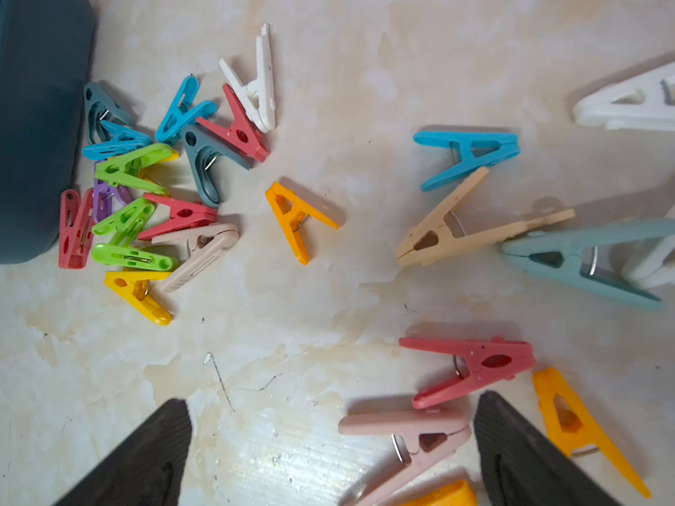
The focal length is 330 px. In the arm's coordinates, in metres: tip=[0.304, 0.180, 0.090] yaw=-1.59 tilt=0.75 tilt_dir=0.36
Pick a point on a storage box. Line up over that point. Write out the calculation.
Storage box: at (25, 121)
Where the gripper would land: (389, 373)
Gap right in the image: about -0.232 m
Gap up in the image: about 0.143 m
Image right, in the arm's axes = (cos(yaw), sin(yaw)) = (cos(-1.59), sin(-1.59)) = (-0.019, -1.000)
Image up, in the arm's axes = (-sin(yaw), cos(yaw)) = (1.000, -0.019)
Move = gap right * image right + gap up * image up = -0.232 * (-0.019, -1.000) + 0.143 * (1.000, -0.019) = (0.147, 0.229) m
Target = tip + move = (0.304, 0.180) + (0.147, 0.229) = (0.451, 0.409) m
Distance to move = sqrt(0.147^2 + 0.229^2) = 0.272 m
Lined up to begin with (within 0.02 m)? 0.272 >= 0.02, so no
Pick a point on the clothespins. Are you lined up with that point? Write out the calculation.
Clothespins: at (127, 168)
Where the gripper would land: (389, 373)
Gap right in the image: about -0.170 m
Gap up in the image: about 0.115 m
Image right, in the arm's axes = (cos(yaw), sin(yaw)) = (cos(-1.59), sin(-1.59)) = (-0.019, -1.000)
Image up, in the arm's axes = (-sin(yaw), cos(yaw)) = (1.000, -0.019)
Move = gap right * image right + gap up * image up = -0.170 * (-0.019, -1.000) + 0.115 * (1.000, -0.019) = (0.118, 0.168) m
Target = tip + move = (0.304, 0.180) + (0.118, 0.168) = (0.422, 0.348) m
Distance to move = sqrt(0.118^2 + 0.168^2) = 0.205 m
Lined up (within 0.02 m)? 0.205 >= 0.02, so no
